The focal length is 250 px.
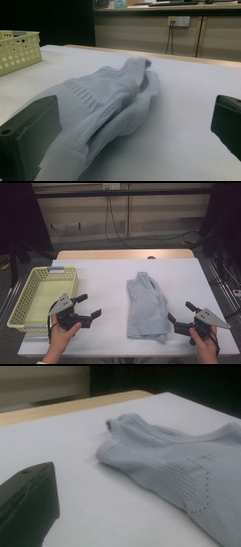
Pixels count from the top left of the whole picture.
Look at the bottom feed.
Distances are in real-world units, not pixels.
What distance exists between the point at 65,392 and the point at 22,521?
1.778 m

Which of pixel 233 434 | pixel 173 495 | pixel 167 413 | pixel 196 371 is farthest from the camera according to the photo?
pixel 196 371

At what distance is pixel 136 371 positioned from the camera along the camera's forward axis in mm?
1517

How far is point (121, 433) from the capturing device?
0.374m

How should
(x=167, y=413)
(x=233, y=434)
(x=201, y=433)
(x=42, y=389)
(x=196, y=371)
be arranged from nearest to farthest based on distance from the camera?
(x=233, y=434) < (x=201, y=433) < (x=167, y=413) < (x=196, y=371) < (x=42, y=389)

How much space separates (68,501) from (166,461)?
0.396 feet

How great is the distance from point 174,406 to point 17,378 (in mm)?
1210

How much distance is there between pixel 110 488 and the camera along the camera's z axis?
0.307 meters

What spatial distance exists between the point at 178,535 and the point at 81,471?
0.494ft

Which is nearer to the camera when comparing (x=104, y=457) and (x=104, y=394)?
(x=104, y=457)

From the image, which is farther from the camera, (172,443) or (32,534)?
(172,443)

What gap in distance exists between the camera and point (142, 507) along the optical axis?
283 millimetres

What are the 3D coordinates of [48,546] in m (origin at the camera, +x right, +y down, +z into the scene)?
(-0.063, 0.080, 0.231)

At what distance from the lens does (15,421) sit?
480mm

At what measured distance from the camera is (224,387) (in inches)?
36.51

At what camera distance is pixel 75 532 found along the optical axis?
0.246 m

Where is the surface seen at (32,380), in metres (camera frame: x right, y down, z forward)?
(-0.524, -0.461, 1.571)

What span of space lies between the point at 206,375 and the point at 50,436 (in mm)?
816

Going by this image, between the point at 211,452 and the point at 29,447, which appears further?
the point at 29,447

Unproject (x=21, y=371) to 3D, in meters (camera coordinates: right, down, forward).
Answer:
(-0.566, -0.493, 1.504)

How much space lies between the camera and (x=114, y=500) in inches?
11.41

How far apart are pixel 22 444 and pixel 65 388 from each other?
1455 mm

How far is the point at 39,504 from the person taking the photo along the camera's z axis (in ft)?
0.265
